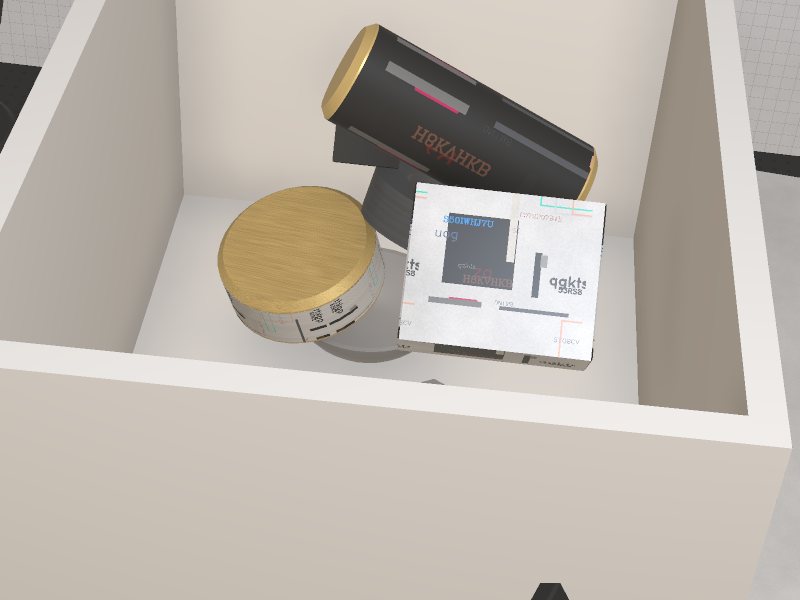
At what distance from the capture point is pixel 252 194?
0.973 meters

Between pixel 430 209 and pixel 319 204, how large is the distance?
10.8cm

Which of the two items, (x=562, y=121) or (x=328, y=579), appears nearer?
(x=328, y=579)

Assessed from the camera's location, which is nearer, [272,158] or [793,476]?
[793,476]

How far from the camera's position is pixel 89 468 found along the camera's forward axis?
1.875 ft

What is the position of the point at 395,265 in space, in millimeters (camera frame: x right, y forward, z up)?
(-3, 904, 19)

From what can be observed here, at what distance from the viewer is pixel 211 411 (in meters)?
0.547

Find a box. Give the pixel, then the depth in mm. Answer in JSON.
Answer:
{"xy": [502, 277], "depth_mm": 757}

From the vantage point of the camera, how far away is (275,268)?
2.732 feet

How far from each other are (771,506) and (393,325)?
36.8cm

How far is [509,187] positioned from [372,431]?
270mm

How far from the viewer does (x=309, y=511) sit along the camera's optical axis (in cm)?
57.6

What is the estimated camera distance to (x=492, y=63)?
35.38 inches

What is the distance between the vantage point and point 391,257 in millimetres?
903

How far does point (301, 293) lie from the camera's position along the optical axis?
0.820 meters

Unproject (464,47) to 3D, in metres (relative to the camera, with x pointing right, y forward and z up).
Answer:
(0.036, 0.894, 0.140)

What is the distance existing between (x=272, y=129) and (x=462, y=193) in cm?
21.1
